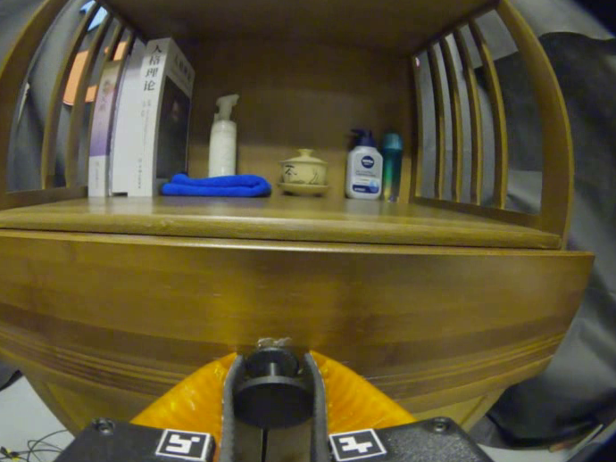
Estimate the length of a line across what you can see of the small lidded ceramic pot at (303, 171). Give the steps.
Actual size: about 6.9 cm
Opposite edges: (281, 171), (326, 173)
Apparent size = sqrt((326 - 281)^2 + (173 - 171)^2) = 45 px
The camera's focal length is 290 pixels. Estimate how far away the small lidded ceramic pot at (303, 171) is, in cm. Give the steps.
Depth = focal length * actual size / apparent size = 290 * 6.9 / 45 = 44.5 cm
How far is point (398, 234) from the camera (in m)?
0.15
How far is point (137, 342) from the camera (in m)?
0.15
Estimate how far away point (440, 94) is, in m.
0.34
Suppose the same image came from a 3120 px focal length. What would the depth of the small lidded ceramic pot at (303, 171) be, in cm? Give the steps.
Depth = focal length * actual size / apparent size = 3120 * 6.9 / 45 = 478.4 cm
